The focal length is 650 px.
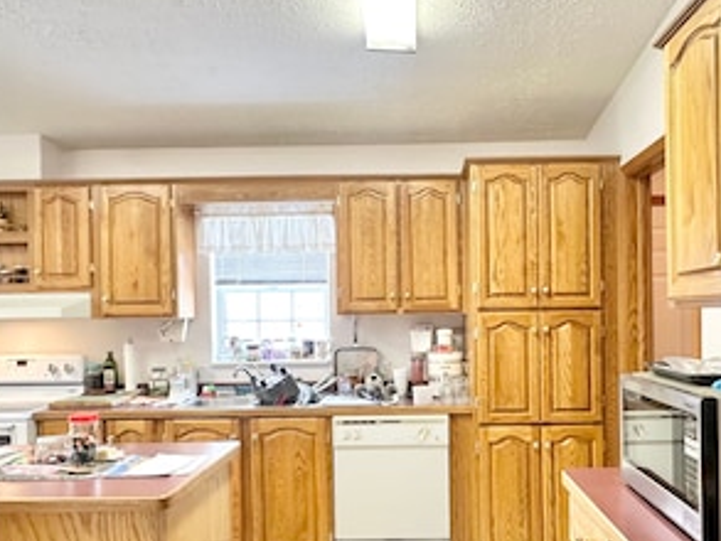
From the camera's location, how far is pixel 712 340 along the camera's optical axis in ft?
7.75

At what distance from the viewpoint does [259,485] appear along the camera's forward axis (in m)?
3.66

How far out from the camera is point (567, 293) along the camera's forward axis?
3444 millimetres

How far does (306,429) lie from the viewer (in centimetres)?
367

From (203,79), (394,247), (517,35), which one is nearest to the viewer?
(517,35)

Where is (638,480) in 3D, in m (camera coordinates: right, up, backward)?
(0.74, -0.56, -1.63)

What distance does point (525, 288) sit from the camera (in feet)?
11.4

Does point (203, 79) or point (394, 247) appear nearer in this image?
point (203, 79)

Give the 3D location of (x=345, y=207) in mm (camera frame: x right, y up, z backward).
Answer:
(-70, 360, -3999)

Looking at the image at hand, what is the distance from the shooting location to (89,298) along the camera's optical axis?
412 cm

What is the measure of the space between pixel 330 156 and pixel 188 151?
0.92 meters

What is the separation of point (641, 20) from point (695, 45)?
3.52 ft

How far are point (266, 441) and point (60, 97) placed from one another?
2.12m

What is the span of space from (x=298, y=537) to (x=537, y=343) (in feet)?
5.64

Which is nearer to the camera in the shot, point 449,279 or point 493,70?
point 493,70

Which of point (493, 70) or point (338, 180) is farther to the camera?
point (338, 180)

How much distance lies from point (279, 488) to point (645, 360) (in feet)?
7.07

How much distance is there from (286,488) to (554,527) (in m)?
1.50

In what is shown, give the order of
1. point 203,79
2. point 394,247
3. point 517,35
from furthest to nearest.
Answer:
point 394,247
point 203,79
point 517,35

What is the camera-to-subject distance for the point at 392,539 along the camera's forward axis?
3510 mm

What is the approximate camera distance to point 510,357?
3.46 metres

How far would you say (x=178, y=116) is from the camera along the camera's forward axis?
389 cm

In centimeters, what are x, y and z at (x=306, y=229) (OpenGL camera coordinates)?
(-33, 24, -428)
